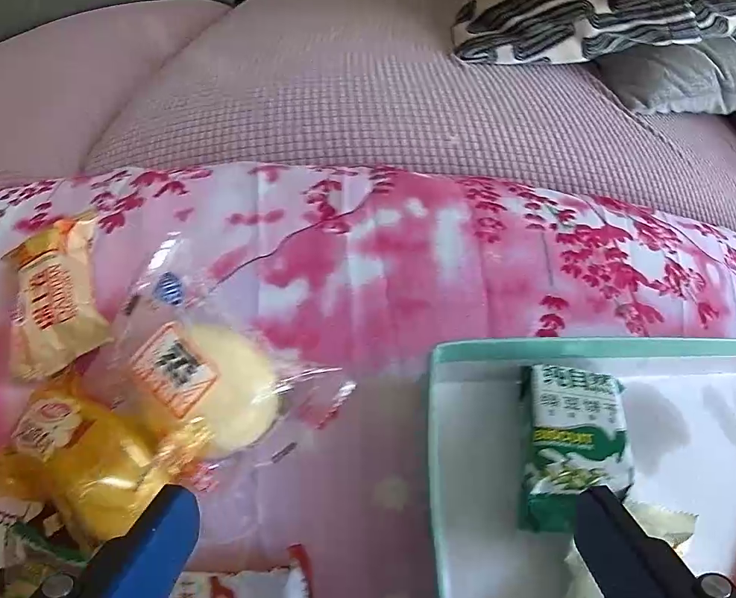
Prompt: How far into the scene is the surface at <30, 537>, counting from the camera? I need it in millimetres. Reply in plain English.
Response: The surface at <30, 537> sits about 134 millimetres away.

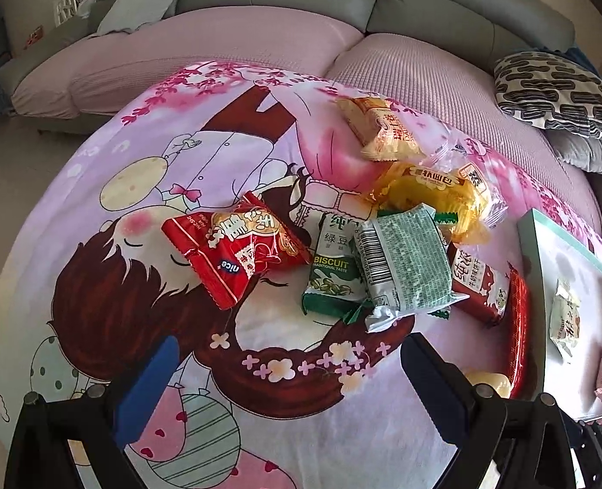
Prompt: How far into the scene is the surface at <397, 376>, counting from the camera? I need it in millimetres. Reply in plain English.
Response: The surface at <397, 376> sits about 158 millimetres away.

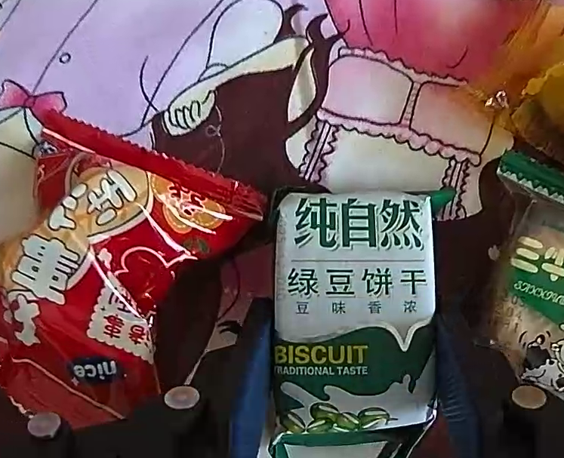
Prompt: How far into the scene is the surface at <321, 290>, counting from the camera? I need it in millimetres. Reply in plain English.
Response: The surface at <321, 290> sits about 103 millimetres away.

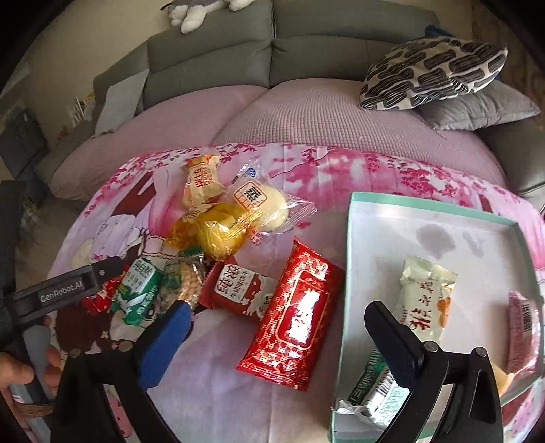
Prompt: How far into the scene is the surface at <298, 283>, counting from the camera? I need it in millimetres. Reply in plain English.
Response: The surface at <298, 283> sits about 160 millimetres away.

